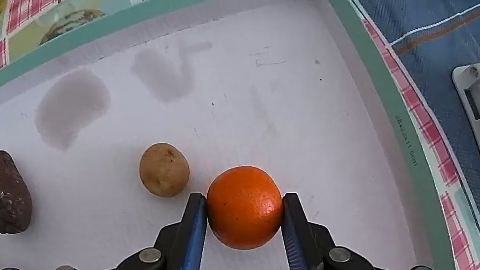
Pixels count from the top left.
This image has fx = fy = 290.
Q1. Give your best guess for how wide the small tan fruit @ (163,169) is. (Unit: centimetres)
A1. 2.6 cm.

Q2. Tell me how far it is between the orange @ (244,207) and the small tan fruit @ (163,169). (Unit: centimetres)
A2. 4.3 cm.

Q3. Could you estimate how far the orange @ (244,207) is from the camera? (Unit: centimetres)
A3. 10.6 cm.

